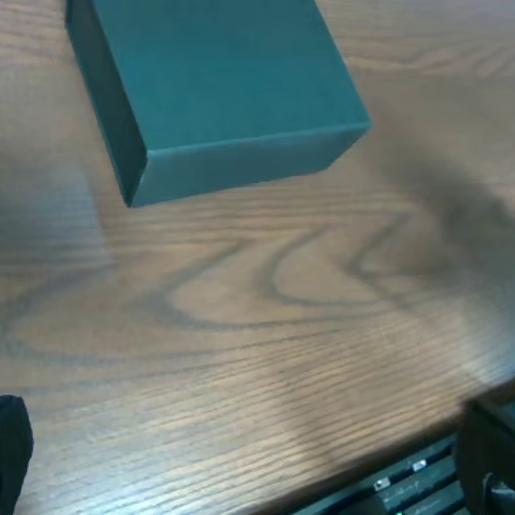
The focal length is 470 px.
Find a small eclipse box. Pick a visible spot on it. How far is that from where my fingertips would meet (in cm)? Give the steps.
Where the fingertips would meet: at (234, 422), depth: about 9.5 cm
Small eclipse box: at (228, 106), depth: about 33.6 cm
Ahead = object depth - fingertip depth = 33.6 - 9.5 = 24.1 cm
Right of the fingertips: about -0.7 cm
Down from the fingertips: about -14.3 cm
Straight-line distance = sqrt(ahead^2 + right^2 + down^2) = sqrt(24.1^2 + (-0.7)^2 + (-14.3)^2) = 28.0 cm
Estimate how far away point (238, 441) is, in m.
0.345
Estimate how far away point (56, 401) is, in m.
0.308
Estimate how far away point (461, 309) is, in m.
0.472
